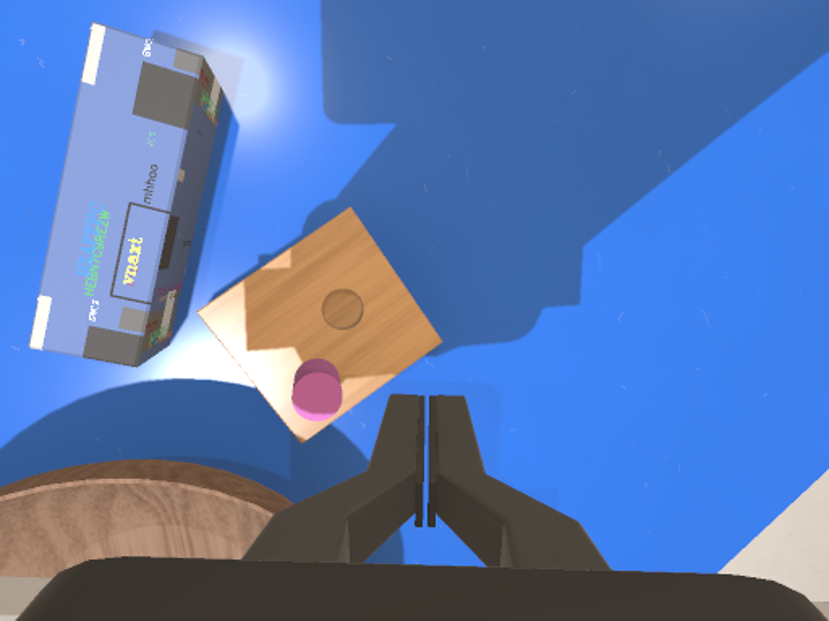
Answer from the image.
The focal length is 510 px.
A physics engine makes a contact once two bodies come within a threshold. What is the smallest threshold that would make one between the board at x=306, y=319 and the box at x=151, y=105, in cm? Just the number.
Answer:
0.9
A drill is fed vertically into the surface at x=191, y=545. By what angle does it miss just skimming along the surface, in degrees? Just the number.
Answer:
90
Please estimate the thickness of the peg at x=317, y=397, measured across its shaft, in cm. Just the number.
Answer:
1.5
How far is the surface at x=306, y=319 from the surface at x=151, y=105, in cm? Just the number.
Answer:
7.5
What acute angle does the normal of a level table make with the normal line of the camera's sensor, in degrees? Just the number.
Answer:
13
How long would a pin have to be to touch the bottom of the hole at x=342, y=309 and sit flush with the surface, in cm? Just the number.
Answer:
0.7
